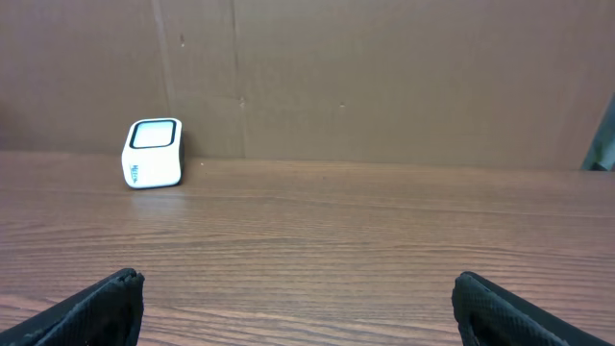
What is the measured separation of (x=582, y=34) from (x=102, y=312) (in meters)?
0.69

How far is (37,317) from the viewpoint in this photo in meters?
0.06

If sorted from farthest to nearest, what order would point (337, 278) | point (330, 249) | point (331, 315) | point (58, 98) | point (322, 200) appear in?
1. point (58, 98)
2. point (322, 200)
3. point (330, 249)
4. point (337, 278)
5. point (331, 315)

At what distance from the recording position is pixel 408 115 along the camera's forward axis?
57.7 cm

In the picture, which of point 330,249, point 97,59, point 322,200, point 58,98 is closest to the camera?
point 330,249

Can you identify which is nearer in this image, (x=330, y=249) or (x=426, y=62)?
(x=330, y=249)

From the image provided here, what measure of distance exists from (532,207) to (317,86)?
40.2 cm

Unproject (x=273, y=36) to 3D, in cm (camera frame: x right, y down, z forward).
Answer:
(-5.4, -23.5, 54.0)

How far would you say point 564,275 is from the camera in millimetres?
349

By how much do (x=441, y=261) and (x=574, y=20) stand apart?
44.6cm

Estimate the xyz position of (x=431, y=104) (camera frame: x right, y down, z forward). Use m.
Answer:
(0.231, -0.122, 0.564)

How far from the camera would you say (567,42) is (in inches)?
19.66

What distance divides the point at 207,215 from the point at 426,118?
1.377ft

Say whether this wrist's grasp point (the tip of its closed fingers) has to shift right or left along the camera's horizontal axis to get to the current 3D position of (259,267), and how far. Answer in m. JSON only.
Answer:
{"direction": "left", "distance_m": 0.051}

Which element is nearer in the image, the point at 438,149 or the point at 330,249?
the point at 330,249

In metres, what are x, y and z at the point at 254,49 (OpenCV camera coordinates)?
(-0.090, -0.217, 0.553)

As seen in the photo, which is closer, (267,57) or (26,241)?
(26,241)

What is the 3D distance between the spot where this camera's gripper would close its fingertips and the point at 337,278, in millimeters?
268

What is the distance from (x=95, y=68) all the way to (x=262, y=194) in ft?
1.38

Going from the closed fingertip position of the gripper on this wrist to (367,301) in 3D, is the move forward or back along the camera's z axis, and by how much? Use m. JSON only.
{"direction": "forward", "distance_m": 0.223}

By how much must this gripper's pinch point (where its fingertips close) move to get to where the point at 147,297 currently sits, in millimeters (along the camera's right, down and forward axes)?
(-163, 96, 226)

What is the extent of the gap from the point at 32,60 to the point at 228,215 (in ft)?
1.74

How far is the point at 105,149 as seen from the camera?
2.223 feet

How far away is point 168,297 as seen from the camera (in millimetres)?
321

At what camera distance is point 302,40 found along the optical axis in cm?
53.9

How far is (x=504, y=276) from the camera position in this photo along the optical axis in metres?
0.35

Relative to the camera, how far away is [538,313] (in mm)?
65
